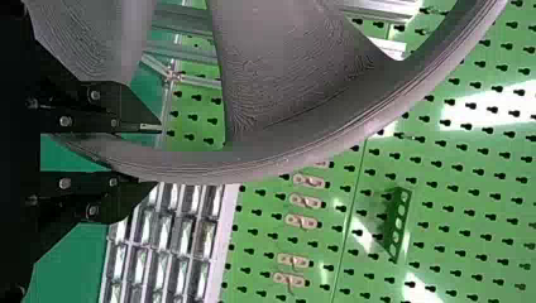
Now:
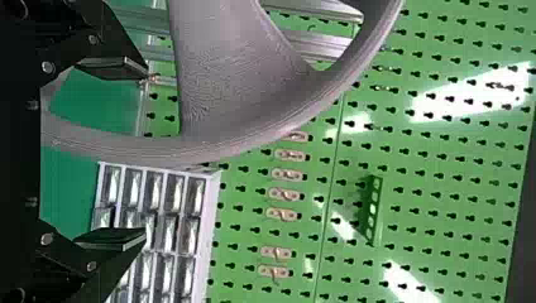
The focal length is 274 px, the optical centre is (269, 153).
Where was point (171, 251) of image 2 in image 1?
[186, 254]
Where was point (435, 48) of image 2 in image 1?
[479, 54]
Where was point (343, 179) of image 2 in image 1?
[368, 190]
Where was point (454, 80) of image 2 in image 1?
[499, 89]
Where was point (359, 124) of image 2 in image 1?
[389, 132]
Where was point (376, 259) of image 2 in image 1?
[398, 277]
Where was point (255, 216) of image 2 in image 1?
[274, 222]
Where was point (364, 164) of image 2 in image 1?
[392, 175]
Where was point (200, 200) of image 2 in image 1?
[218, 203]
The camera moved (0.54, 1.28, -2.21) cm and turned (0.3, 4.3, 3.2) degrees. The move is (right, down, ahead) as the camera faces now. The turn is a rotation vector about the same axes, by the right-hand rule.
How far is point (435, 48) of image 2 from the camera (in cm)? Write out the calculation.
In image 1: (479, 54)
Lens distortion: small
Without the rotation = (479, 54) rotated by (-0.3, -4.3, -3.2) degrees = (442, 50)
Parallax in x = 442 − 435 = 7 px, too small to triangulate
Estimated depth ≈ 68.9 cm
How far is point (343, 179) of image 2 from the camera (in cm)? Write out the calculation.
In image 1: (368, 190)
Lens distortion: small
Without the rotation = (368, 190) rotated by (-0.3, -4.3, -3.2) degrees = (347, 186)
Parallax in y = 186 − 179 = 7 px, too small to triangulate
Estimated depth ≈ 69.3 cm
